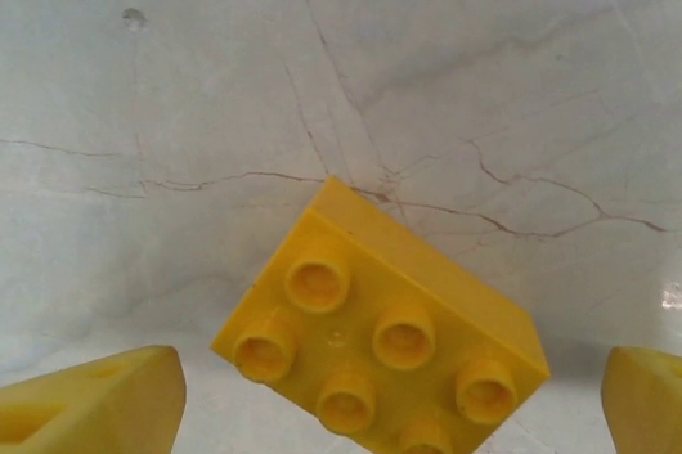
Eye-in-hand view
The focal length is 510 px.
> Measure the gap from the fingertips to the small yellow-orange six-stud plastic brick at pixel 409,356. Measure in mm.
18 millimeters.
